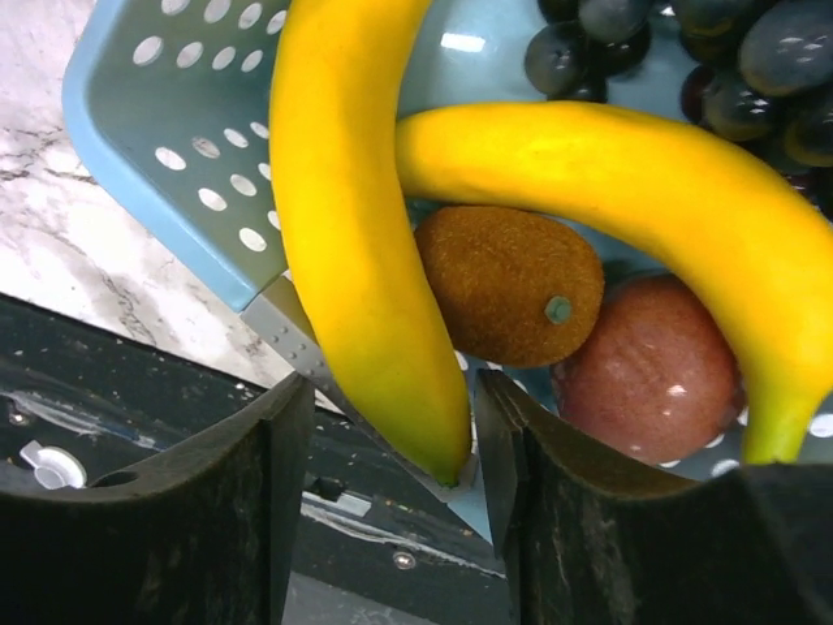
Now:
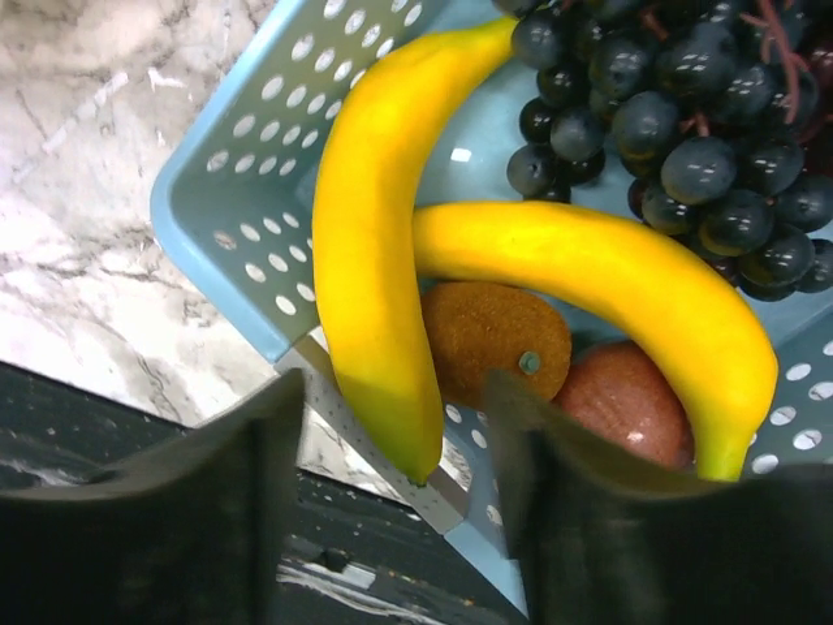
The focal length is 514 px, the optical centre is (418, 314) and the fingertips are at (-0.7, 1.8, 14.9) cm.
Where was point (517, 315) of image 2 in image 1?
[543, 251]
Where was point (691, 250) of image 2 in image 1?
[767, 163]
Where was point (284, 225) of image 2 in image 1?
[252, 137]
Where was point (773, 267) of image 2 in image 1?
out of view
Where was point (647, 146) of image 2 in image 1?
[722, 16]
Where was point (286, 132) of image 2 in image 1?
[242, 10]
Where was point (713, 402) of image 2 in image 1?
[778, 360]
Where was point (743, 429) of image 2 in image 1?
[812, 393]
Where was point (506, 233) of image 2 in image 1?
[525, 146]
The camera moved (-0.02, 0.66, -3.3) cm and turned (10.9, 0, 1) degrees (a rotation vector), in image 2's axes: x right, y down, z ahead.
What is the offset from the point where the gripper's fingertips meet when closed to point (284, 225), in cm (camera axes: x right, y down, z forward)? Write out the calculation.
Same point in image 1: (252, 137)
Lens distortion: small
Without the rotation = (252, 137) rotated by (-10.9, 0, -1) degrees = (257, 244)
Shift in x = 257 - 284 = -27 px
Pixels from centre = 257 - 418 = -161 px
Depth = (focal length * move right - pixels from centre * move ahead) / shift = (514 * (-0.02) - (-161) * (-3.3)) / (-27) = (-10.28 - 531.3) / (-27) = -541.58 / (-27) = 20.1 cm
Right of the camera = (x - centre x) * depth / focal length = (284 - 418) * 20.1 / 514 = -5.2 cm
Down from the camera = (y - centre y) * depth / focal length = (225 - 314) * 20.1 / 514 = -3.5 cm
From the fingertips = (right, down, depth) - fingertips = (-5.2, -3.5, 20.1) - (-0.7, 1.8, 14.9) = (-4.5, -5.3, 5.2) cm
Between the fingers? no
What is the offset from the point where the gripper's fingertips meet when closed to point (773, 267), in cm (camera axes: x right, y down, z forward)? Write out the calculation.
Same point in image 1: out of view, so can't triangulate
Depth by eye: about 14.6 cm
Right of the camera = (x - centre x) * depth / focal length = (773 - 418) * 14.6 / 514 = 10.1 cm
Down from the camera = (y - centre y) * depth / focal length = (267 - 314) * 14.6 / 514 = -1.3 cm
From the fingertips = (right, down, depth) - fingertips = (10.1, -1.3, 14.6) - (-0.7, 1.8, 14.9) = (10.8, -3.1, -0.3) cm
Between the fingers? no
